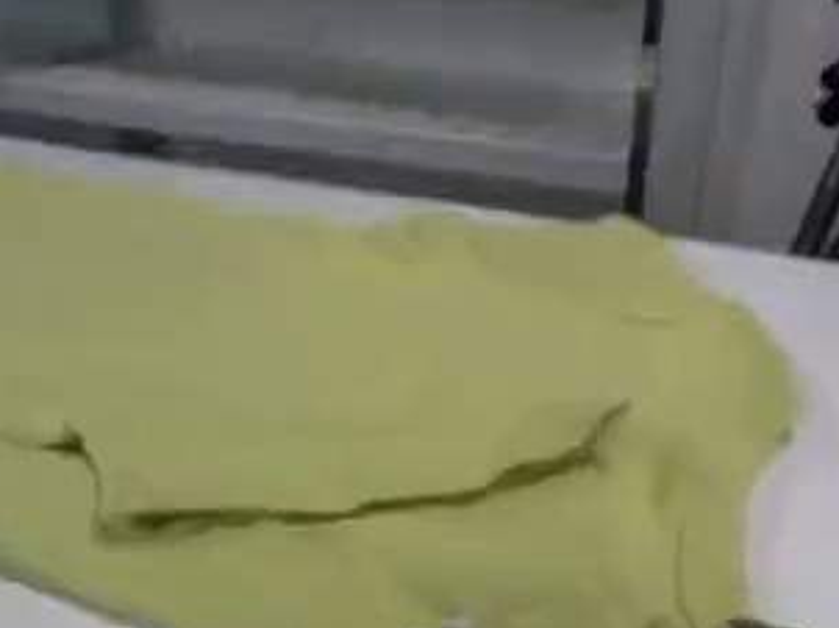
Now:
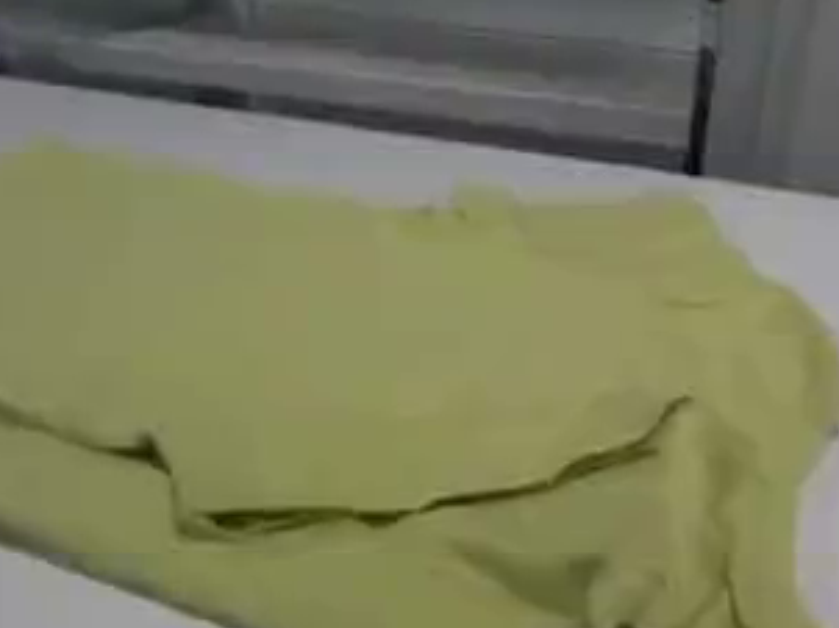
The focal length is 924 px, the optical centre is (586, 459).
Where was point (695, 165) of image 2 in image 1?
[636, 209]
